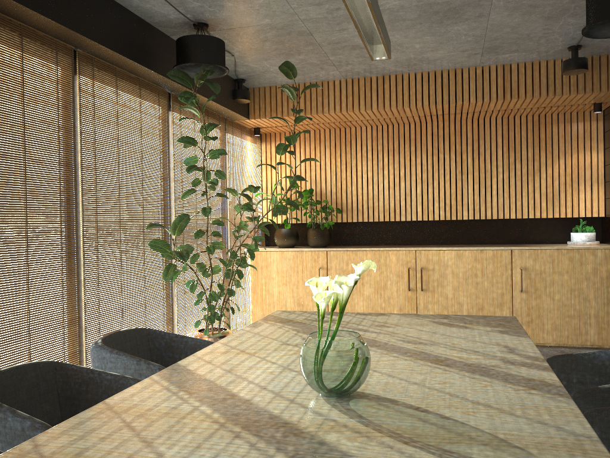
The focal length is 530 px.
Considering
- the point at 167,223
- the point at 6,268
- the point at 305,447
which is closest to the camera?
the point at 305,447

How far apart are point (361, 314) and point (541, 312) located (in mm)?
3797

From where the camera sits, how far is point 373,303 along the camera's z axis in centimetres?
734

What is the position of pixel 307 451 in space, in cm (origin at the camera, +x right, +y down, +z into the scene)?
(1, 68, 163)

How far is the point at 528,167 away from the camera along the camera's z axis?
738cm

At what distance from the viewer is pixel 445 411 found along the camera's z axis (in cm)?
194

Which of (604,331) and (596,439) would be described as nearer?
(596,439)

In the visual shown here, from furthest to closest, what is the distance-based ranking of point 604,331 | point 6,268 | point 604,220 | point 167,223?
point 604,220, point 604,331, point 167,223, point 6,268

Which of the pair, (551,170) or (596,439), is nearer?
(596,439)

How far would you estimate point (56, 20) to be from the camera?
145 inches

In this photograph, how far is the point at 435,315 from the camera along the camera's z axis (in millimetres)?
3934

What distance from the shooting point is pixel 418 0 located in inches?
176

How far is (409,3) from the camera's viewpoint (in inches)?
178

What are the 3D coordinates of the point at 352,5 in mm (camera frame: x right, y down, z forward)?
(277, -1293, 3054)

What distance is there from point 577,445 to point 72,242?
3.72 metres

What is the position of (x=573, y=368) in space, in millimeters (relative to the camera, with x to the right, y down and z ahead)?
(1530, 793, 3013)

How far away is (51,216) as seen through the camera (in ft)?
12.9

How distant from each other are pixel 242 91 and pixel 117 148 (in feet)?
7.76

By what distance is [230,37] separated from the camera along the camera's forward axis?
17.3ft

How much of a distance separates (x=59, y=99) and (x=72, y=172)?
0.56 m

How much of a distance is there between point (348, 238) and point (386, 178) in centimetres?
111

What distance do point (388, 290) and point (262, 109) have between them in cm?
301
